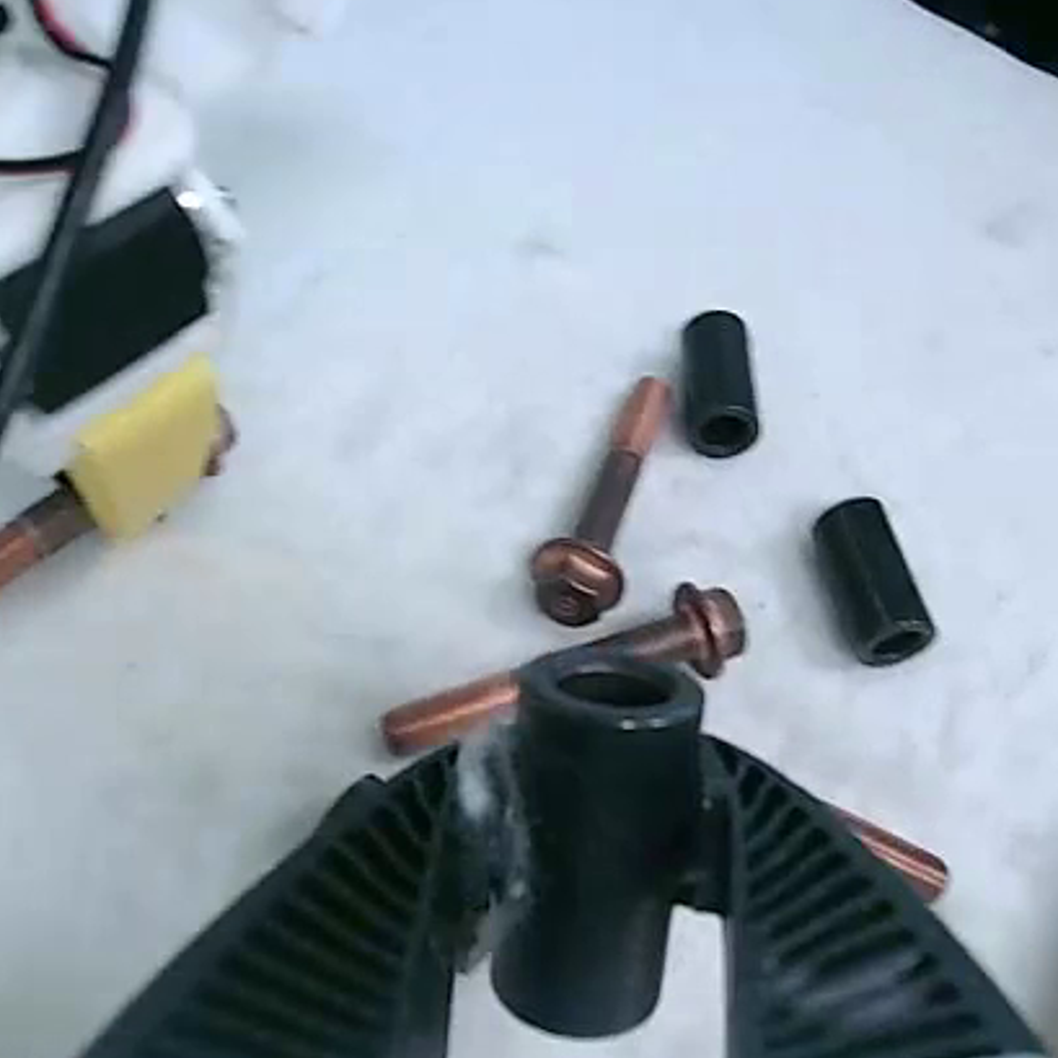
What's the span of the sleeve along its longest direction (inches)? Reply in plain English. Probably 1.7 in.
will need to grip the sleeve, how wide is it
Report lengths in inches. Reply in plain English. Close to 0.8 in.
